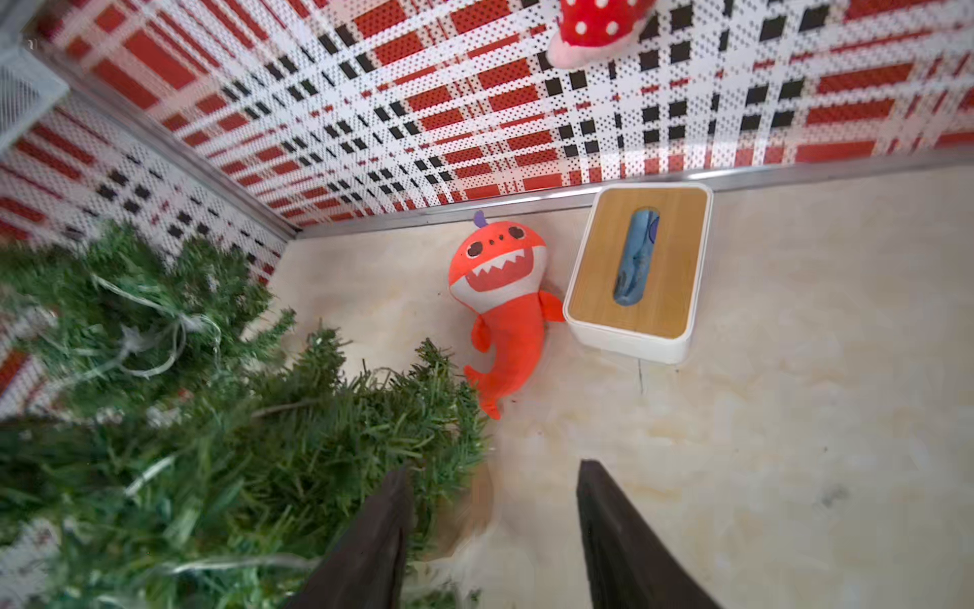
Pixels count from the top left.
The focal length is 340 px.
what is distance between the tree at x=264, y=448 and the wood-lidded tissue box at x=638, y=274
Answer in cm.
33.9 cm
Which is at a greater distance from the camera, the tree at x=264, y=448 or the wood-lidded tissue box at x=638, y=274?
The wood-lidded tissue box
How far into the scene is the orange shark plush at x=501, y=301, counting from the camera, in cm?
39.2 cm
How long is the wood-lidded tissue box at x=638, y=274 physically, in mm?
185 mm
